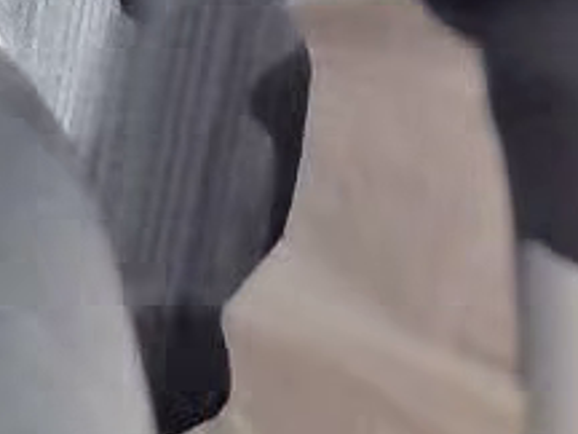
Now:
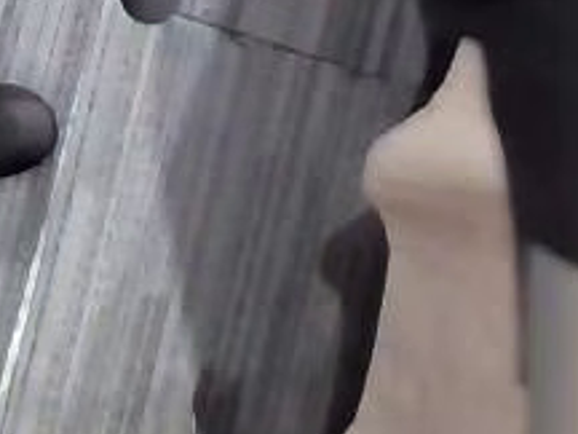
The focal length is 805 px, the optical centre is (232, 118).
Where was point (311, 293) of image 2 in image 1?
[242, 132]
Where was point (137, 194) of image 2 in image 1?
[61, 36]
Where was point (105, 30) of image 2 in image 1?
out of view
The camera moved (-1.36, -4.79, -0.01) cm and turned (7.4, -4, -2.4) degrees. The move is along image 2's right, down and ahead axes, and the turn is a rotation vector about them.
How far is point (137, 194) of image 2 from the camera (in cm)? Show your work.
Match in image 1: (61, 36)
Lens distortion: small
Without the rotation = (61, 36) rotated by (-7.4, 4, 2.4) degrees = (121, 135)
Shift in y = 135 - 194 = -59 px
Pixels from centre = 135 - 118 = 17 px
Depth = (focal length * move down - pixels from centre * move ahead) / shift = (805 * (-4.79) - 17 * (-0.01)) / (-59) = (-3855.95 - (-0.17)) / (-59) = -3855.78 / (-59) = 65.4 cm
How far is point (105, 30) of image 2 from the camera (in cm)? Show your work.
Match in image 1: out of view, so can't triangulate
Depth by eye ≈ 63.6 cm
